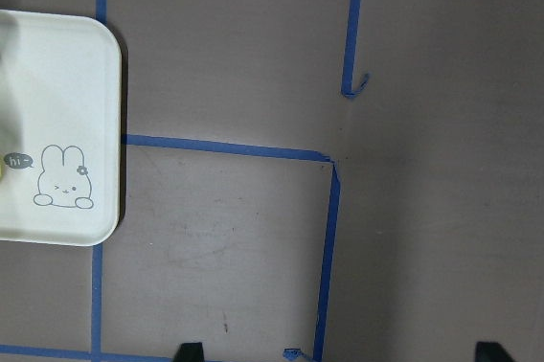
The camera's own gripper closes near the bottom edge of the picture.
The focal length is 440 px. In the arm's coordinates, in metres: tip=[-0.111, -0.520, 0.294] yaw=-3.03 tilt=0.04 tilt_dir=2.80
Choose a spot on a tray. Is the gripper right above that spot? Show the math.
Tray: pixel (60, 60)
Where the gripper would land: (313, 209)
Error right in the picture ≈ -0.241 m
Error up in the picture ≈ 0.152 m
Picture right, in the arm's axes = (cos(yaw), sin(yaw)) = (cos(-3.03), sin(-3.03)) = (-0.994, -0.111)
Picture up, in the arm's axes = (-sin(yaw), cos(yaw)) = (0.111, -0.994)
Move = error right · picture right + error up · picture up = -0.241 · (-0.994, -0.111) + 0.152 · (0.111, -0.994) = (0.256, -0.124) m
New position = tip + move = (-0.111, -0.520) + (0.256, -0.124) = (0.145, -0.644) m
Distance to move = √(0.256² + (-0.124)²) = 0.284 m
Lined up (within 0.02 m)? 0.284 ≥ 0.02, so no
